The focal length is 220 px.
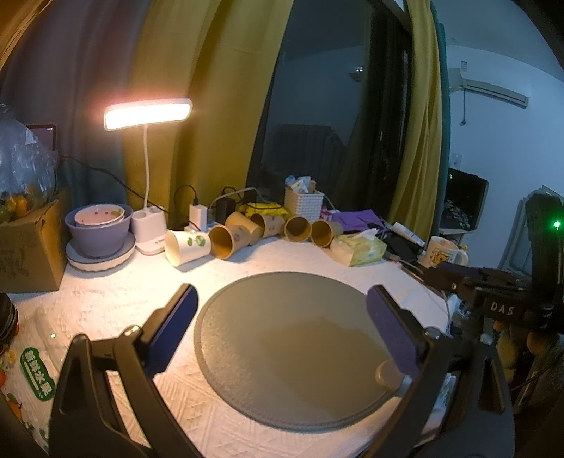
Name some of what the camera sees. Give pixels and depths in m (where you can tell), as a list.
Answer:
- plate [100, 263]: 0.293 m
- lit desk lamp [148, 113]: 0.261 m
- round grey mat [300, 335]: 0.280 m
- cardboard box [25, 247]

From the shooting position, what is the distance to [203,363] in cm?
21.0

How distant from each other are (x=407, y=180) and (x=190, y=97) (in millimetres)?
1120

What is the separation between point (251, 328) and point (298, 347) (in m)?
0.072

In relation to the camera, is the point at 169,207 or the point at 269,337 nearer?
the point at 269,337

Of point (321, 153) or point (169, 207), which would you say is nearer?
point (169, 207)

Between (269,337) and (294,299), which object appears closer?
(269,337)

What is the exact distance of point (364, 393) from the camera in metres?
0.188

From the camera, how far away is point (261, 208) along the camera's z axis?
0.612 meters

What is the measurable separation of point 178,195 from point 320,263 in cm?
38.6

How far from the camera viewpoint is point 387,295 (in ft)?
0.312

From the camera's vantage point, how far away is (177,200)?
0.497 metres

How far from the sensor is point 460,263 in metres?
0.462

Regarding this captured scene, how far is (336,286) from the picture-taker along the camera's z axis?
406 mm

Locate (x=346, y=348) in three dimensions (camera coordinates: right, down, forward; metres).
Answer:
(0.093, 0.170, 0.259)

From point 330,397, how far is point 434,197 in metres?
1.236

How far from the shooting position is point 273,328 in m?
0.288

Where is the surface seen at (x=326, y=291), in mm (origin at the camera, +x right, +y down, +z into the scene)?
(86, 120, 389)
